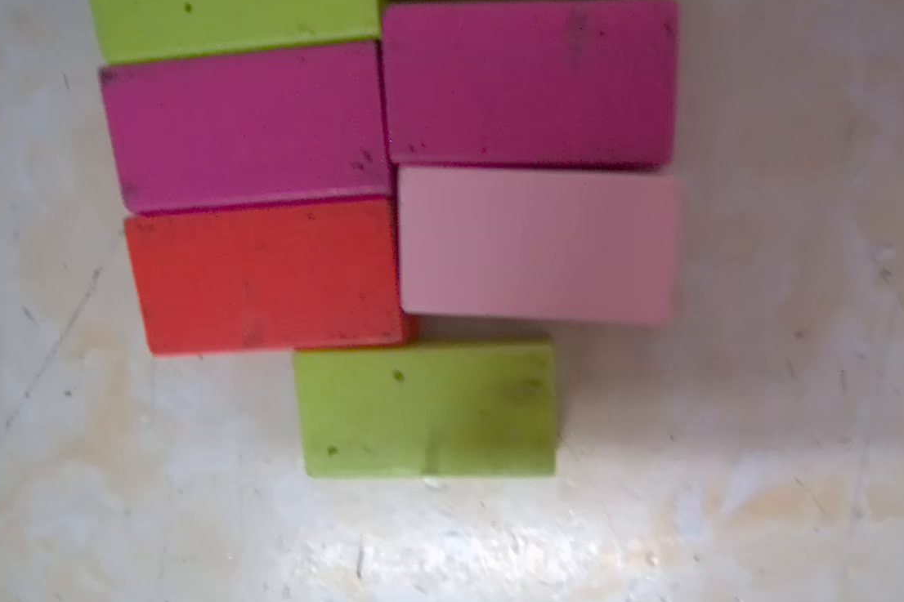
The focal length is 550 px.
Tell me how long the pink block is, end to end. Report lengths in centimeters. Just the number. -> 6.2
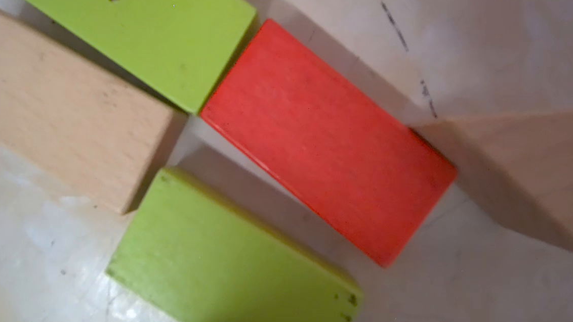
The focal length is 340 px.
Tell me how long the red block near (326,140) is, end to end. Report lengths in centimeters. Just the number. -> 6.1
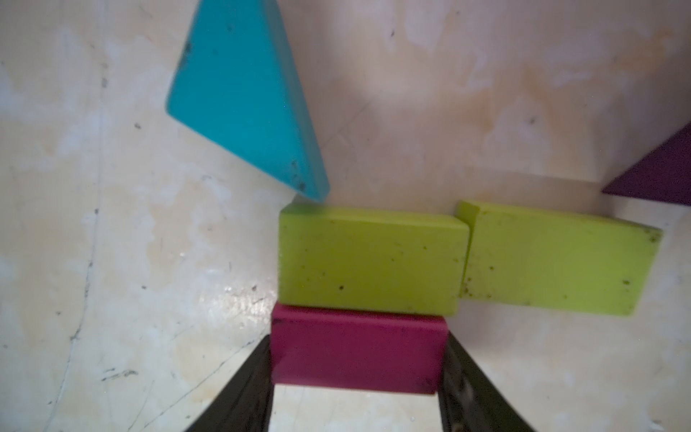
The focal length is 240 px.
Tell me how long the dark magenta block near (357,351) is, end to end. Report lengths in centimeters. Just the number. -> 6.0
